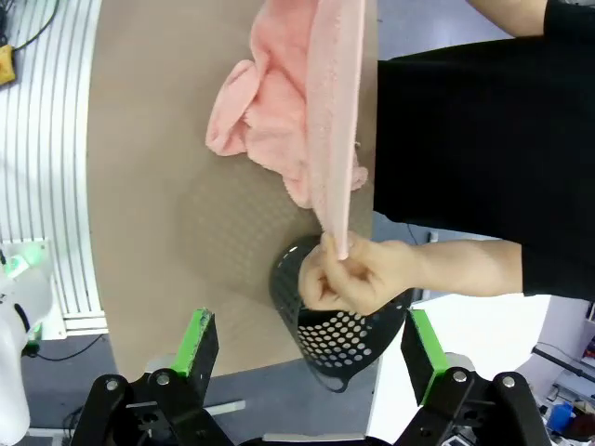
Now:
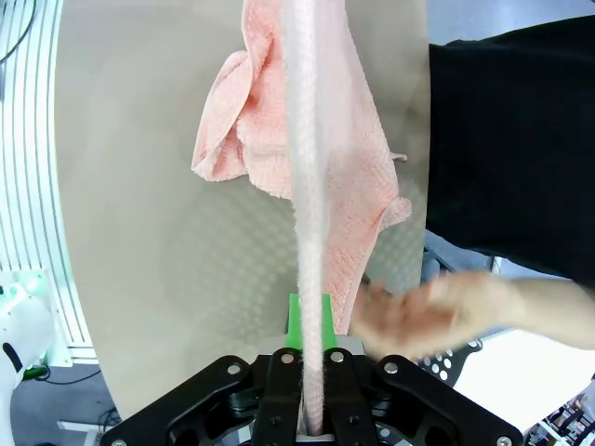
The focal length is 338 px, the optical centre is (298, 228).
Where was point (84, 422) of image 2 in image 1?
[48, 427]
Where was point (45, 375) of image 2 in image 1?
[36, 352]
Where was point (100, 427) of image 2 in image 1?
[66, 431]
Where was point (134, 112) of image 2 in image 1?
[160, 100]
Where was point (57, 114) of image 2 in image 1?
[92, 95]
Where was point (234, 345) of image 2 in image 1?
[228, 295]
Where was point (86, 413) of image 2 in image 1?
[51, 416]
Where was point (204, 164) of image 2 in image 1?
[217, 142]
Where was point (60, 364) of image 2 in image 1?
[54, 337]
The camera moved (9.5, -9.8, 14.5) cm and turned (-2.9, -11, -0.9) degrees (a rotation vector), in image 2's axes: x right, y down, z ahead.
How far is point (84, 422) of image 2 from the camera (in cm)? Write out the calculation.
In image 1: (48, 427)
Lens distortion: too large to triangulate
Depth ≈ 149.1 cm
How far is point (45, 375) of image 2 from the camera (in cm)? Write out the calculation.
In image 1: (36, 352)
Lens distortion: too large to triangulate
Depth ≈ 60.3 cm
